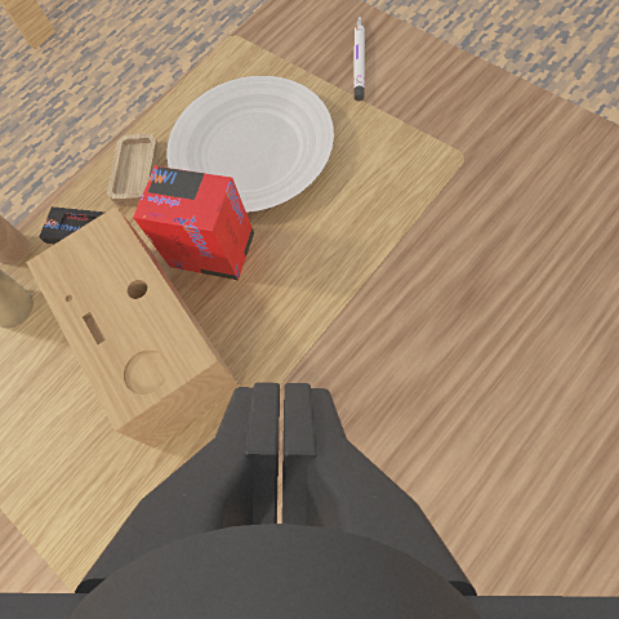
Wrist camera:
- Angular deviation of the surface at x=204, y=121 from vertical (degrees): 65 degrees
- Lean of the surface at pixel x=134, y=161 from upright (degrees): 90 degrees
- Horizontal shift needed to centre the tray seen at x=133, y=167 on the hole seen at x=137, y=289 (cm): 18 cm
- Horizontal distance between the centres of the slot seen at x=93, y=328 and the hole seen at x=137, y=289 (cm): 4 cm
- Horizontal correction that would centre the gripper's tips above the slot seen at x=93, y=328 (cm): 23 cm
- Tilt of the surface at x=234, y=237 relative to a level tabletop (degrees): 90 degrees
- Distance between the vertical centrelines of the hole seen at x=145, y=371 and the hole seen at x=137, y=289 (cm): 7 cm
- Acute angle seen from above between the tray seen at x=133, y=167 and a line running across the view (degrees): 88 degrees
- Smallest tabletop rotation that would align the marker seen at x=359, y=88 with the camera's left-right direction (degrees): 88 degrees
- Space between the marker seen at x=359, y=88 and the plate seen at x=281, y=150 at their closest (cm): 4 cm
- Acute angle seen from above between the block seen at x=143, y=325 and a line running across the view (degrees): 55 degrees
